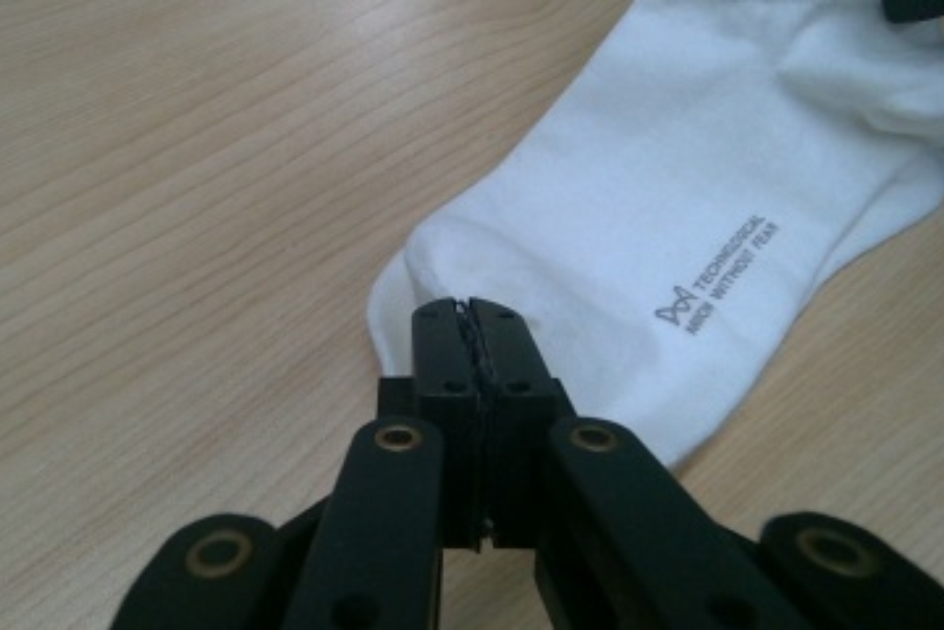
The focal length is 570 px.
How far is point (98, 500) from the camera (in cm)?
12.9
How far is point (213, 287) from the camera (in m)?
0.15
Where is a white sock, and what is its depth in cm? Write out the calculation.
Location: (730, 158)
Endpoints: (559, 101), (789, 324)
Size in the image = √((789 - 559)² + (324 - 101)²) = 320 px
Real size ≈ 8.4 cm
Distance from the camera = focal length · real size / size in the image = 570 · 8.4 / 320 = 15.0 cm
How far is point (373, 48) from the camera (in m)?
0.19
